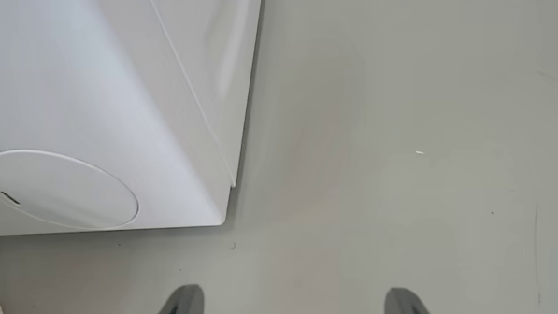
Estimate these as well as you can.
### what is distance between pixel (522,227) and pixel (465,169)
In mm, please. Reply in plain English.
I'd say 63 mm.

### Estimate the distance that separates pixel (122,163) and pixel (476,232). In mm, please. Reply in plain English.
Close to 251 mm.

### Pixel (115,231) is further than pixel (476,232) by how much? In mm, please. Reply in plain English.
68 mm more distance.

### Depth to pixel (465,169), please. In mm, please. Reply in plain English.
Somewhere near 363 mm.

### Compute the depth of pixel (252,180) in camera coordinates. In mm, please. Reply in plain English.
399 mm from the camera.

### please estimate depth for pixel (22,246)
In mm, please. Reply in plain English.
409 mm from the camera.

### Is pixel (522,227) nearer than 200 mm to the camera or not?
No.

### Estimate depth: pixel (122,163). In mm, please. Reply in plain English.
Maybe 288 mm.

